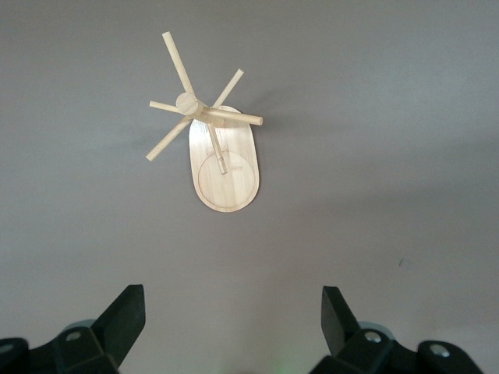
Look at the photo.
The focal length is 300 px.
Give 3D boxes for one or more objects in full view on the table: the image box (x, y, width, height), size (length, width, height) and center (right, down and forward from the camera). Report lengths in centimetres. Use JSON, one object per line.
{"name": "wooden mug rack", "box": [147, 32, 116, 180], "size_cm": [22.1, 21.6, 28.8], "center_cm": [-5.9, -5.7, 49.0]}

